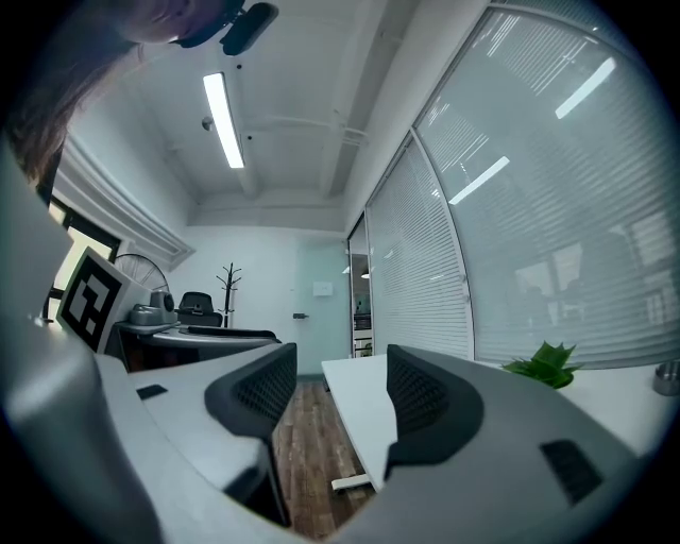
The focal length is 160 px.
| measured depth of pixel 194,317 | 1.038 metres |
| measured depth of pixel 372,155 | 1.610 metres |
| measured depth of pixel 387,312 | 1.291 metres |
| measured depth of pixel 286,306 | 2.150 metres |
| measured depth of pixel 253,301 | 2.077 metres |
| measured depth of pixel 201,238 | 2.170 metres |
